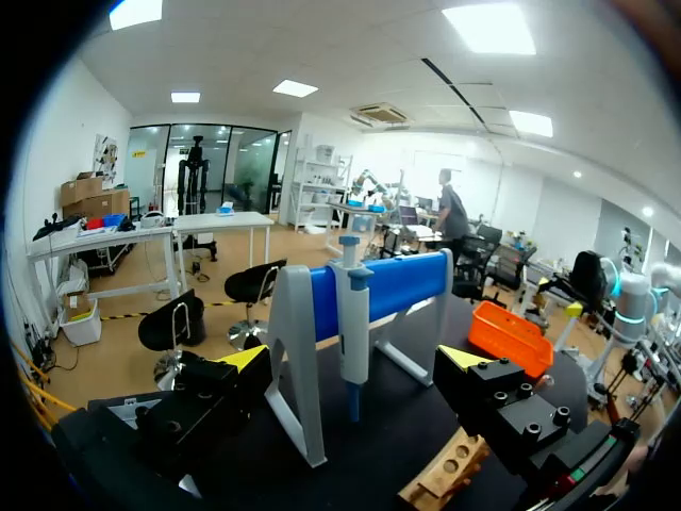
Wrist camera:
depth at the point at 237,289 = 4.0 ft
estimated depth of the point at 460,276 = 6.3 ft
further back: the point at 385,88 or the point at 471,166 = The point at 471,166
distance camera to the point at 509,230 = 13.4 ft
nearer item, the point at 374,87 vs the point at 265,164 = The point at 374,87
